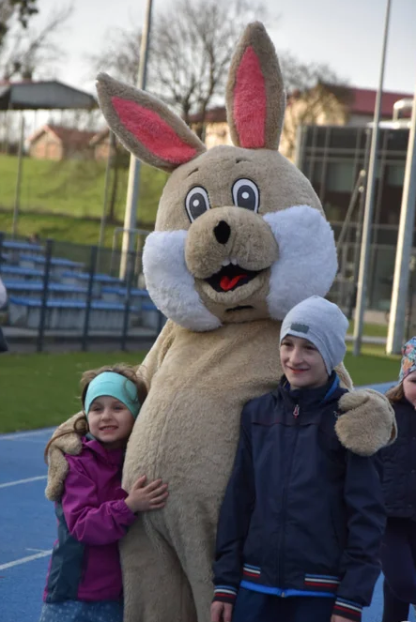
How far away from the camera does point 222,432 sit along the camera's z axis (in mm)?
3780

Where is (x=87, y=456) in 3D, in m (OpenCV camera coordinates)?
(-0.43, 0.52, 3.94)

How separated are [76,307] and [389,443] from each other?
1712cm

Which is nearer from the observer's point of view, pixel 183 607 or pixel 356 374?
pixel 183 607

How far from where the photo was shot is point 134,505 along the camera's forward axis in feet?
12.2

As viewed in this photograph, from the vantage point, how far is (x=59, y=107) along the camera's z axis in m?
31.8

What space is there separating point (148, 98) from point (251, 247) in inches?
33.3

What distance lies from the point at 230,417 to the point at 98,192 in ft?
178

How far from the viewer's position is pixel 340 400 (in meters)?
3.50

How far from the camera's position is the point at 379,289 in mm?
49863

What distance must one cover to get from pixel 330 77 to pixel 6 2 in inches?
792

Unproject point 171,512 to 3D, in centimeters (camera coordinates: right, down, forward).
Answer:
(-12, 68, 374)

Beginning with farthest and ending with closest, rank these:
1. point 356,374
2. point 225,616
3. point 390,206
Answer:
point 390,206 > point 356,374 > point 225,616

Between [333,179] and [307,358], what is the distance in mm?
48638

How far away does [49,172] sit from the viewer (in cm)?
5846

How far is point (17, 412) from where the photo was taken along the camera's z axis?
12.2 meters

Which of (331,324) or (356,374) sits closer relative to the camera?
(331,324)

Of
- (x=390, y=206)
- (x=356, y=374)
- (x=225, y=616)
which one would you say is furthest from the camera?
(x=390, y=206)

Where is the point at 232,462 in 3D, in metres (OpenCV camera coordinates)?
(0.08, 0.51, 3.74)

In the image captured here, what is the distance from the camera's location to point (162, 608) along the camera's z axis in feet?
12.5

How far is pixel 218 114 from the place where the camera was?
47204mm

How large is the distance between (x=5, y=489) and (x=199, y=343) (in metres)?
4.86

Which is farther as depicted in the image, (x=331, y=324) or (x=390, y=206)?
(x=390, y=206)
